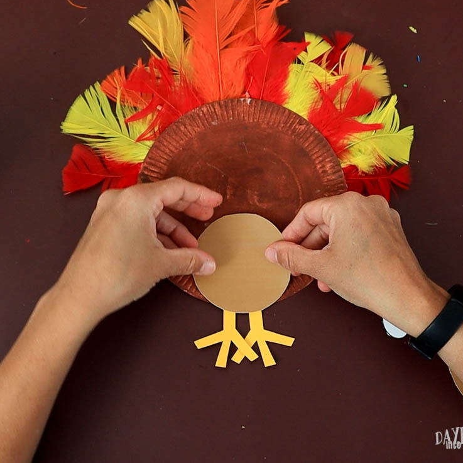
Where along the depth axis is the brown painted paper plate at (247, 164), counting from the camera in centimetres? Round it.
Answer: It's 66cm away.
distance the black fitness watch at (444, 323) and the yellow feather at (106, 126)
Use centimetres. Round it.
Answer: Best guess: 32cm.
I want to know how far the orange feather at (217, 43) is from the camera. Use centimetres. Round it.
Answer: The orange feather at (217, 43) sits about 67cm away.
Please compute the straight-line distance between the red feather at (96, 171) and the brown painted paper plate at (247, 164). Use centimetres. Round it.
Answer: About 13cm, straight-line.
